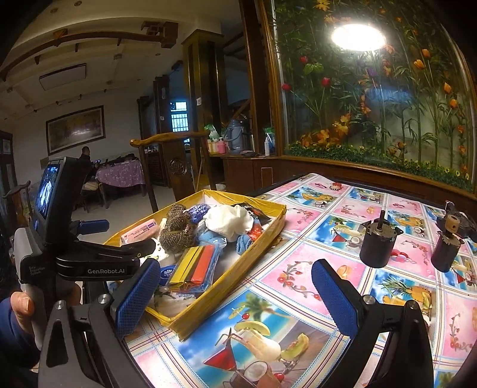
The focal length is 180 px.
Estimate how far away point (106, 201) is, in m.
2.925
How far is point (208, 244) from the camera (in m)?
0.272
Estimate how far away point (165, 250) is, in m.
0.258
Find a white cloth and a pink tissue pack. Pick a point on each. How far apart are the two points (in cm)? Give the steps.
White cloth: at (229, 221), depth ≈ 28.0 cm
Pink tissue pack: at (145, 231), depth ≈ 30.0 cm
Gap across the image ≈ 15.5 cm
Depth gap = 30.0 - 28.0 = 2.0 cm
Total distance = √(gap across the image² + depth gap²) = √(15.5² + 2.0²) = 15.6 cm
